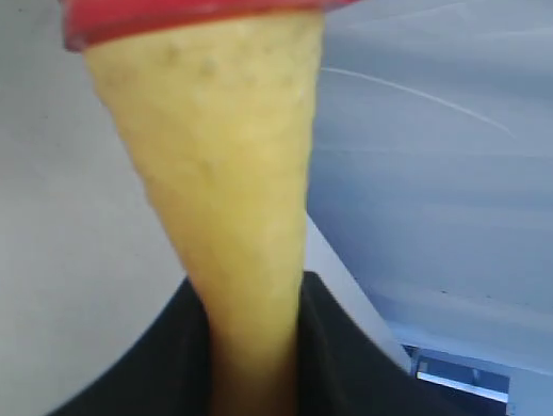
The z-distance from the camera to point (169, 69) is 3 inches.
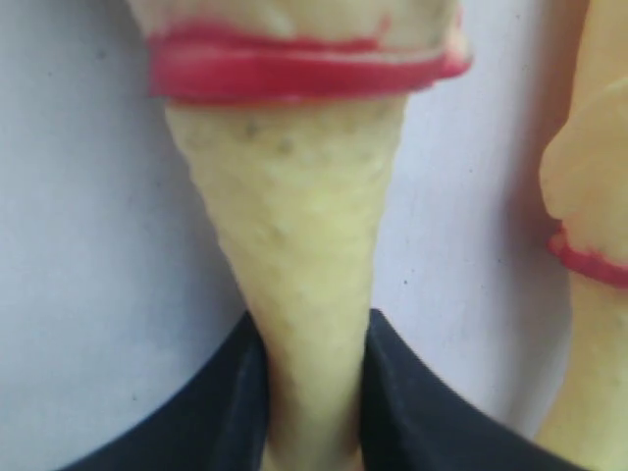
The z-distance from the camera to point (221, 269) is 5 inches.
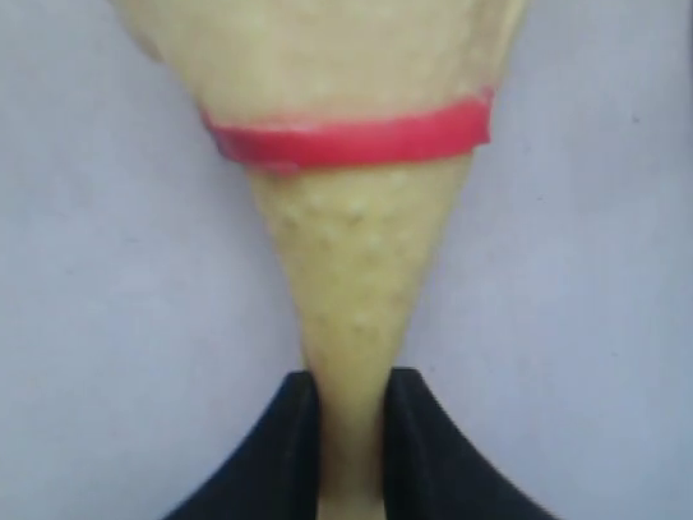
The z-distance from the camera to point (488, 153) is 8 inches.
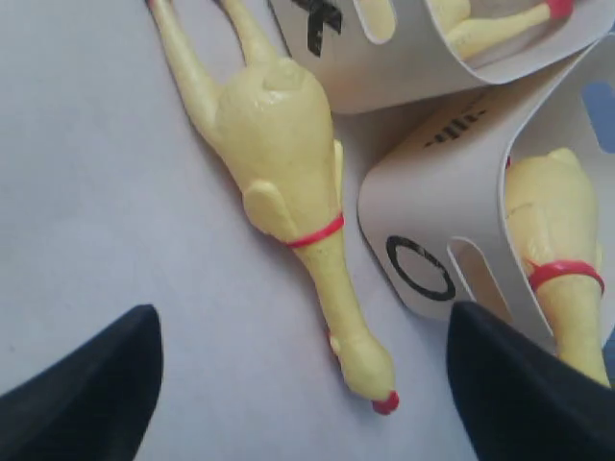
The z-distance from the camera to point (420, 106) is 18 inches.
